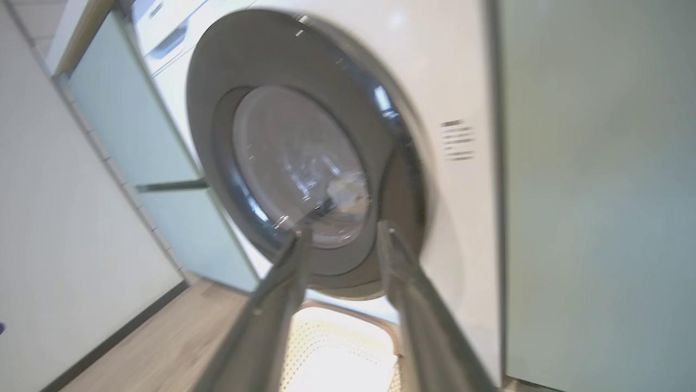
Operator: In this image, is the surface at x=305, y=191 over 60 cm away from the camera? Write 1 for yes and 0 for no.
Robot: 0
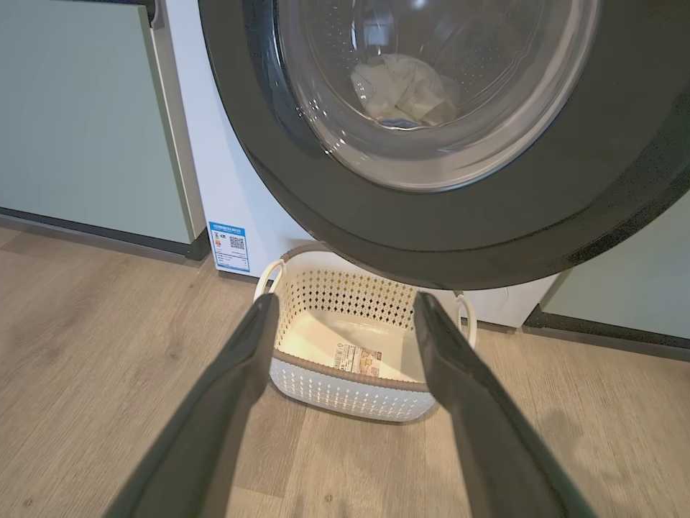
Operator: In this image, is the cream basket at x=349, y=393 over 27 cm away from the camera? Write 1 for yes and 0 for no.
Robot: 1
